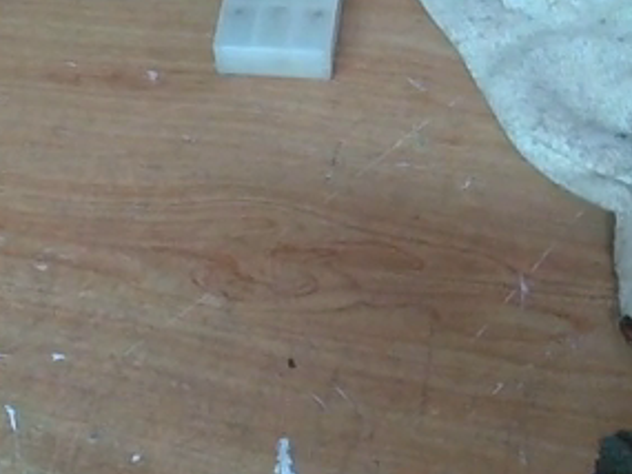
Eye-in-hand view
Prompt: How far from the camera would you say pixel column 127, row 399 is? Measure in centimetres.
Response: Estimated at 29.3 cm.

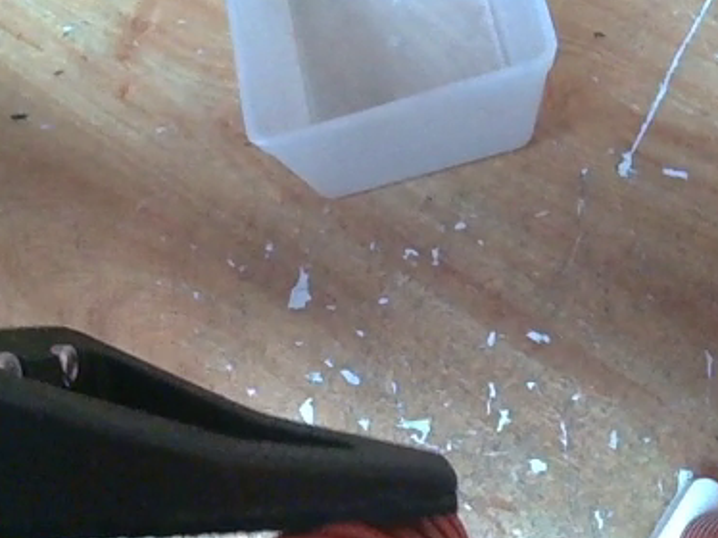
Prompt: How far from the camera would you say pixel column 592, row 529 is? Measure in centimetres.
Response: Estimated at 26.5 cm.

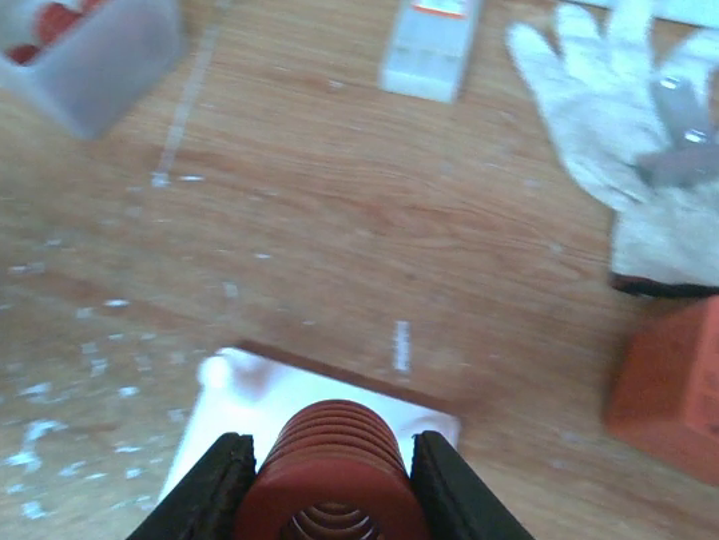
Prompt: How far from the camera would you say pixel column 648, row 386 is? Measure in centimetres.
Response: Estimated at 23.4 cm.

